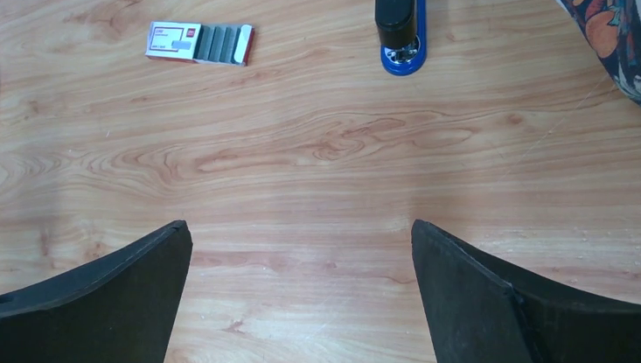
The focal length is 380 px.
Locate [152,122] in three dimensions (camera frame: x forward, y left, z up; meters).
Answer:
(0.402, 0.185, 0.065)

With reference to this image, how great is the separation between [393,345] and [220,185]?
211 mm

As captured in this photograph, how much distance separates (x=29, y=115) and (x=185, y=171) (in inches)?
10.86

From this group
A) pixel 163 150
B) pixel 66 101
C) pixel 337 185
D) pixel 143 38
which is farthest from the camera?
pixel 66 101

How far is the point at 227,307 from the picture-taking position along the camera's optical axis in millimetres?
348

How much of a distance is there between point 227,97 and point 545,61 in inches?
10.79

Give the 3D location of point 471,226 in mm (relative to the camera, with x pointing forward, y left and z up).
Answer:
(289, -114, -34)

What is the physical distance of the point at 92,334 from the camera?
0.08 m

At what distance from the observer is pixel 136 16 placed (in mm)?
428

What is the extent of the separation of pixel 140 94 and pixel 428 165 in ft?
1.05

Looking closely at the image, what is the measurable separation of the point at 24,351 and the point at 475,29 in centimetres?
33.4

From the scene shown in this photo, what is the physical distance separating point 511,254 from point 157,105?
0.37 m

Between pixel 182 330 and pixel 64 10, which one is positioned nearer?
pixel 182 330

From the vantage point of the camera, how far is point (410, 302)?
0.30 m

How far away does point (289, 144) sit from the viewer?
1.135 feet

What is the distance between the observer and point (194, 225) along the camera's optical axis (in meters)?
0.37

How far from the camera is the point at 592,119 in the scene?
0.891 ft

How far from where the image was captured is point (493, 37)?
29.9cm

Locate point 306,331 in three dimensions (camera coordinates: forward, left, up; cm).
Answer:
(32.1, 1.2, -12.9)

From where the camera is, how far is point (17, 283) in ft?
1.47

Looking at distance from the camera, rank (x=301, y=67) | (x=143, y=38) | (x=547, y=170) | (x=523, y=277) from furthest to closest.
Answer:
(x=143, y=38), (x=301, y=67), (x=547, y=170), (x=523, y=277)

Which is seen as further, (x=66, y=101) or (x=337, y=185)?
(x=66, y=101)

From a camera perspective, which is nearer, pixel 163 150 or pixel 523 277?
pixel 523 277
